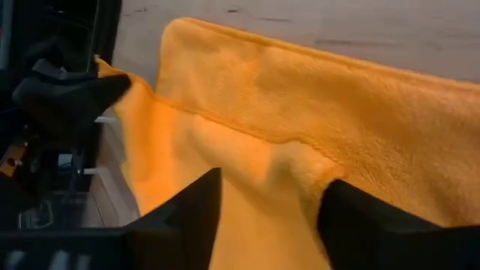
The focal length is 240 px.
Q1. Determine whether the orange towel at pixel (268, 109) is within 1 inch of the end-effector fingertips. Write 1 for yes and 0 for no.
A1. 0

